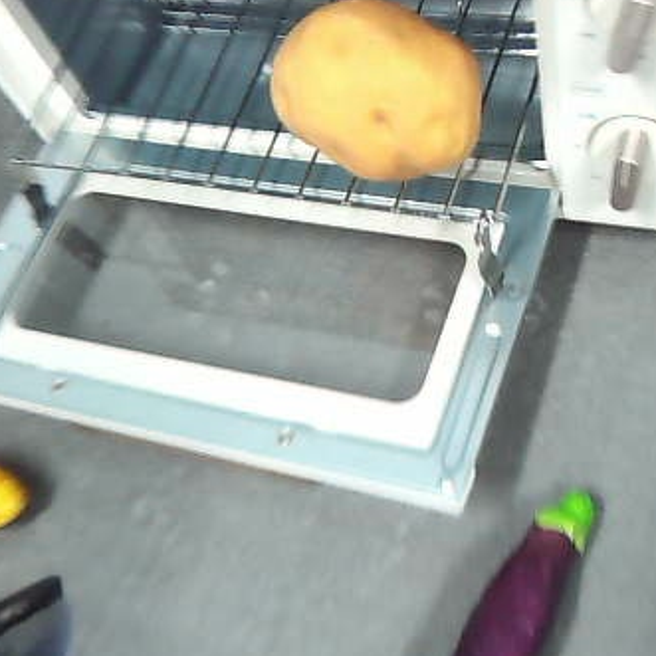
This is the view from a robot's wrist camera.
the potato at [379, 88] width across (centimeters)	8.5
